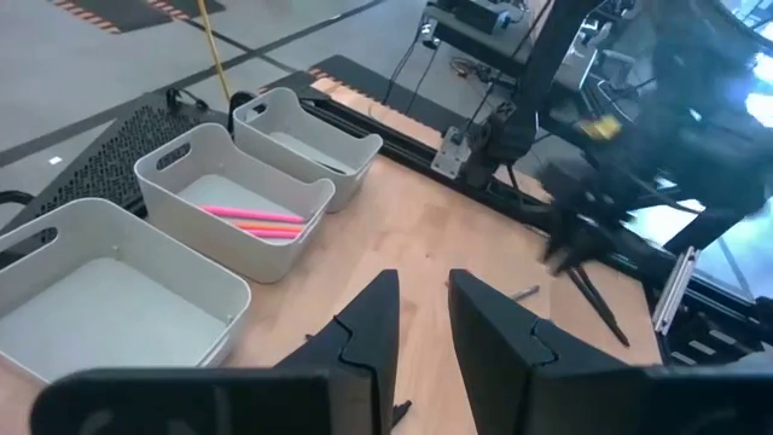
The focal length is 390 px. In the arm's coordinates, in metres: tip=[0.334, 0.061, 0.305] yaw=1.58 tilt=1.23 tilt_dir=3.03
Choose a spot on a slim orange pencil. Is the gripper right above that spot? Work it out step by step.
Slim orange pencil: pixel (274, 225)
Going straight down, the gripper lands: below the image
Gap right in the image ~ -0.070 m
Gap up in the image ~ 0.318 m
Image right, in the arm's axes = (cos(yaw), sin(yaw)) = (cos(1.58), sin(1.58)) = (-0.009, 1.000)
Image up, in the arm's axes = (-sin(yaw), cos(yaw)) = (-1.000, -0.009)
Move = gap right * image right + gap up * image up = -0.070 * (-0.009, 1.000) + 0.318 * (-1.000, -0.009) = (-0.317, -0.073) m
Target = tip + move = (0.334, 0.061) + (-0.317, -0.073) = (0.017, -0.012) m
Length of the move = sqrt((-0.317)**2 + (-0.073)**2) = 0.325 m
Lined up (within 0.02 m)? 0.325 >= 0.02, so no
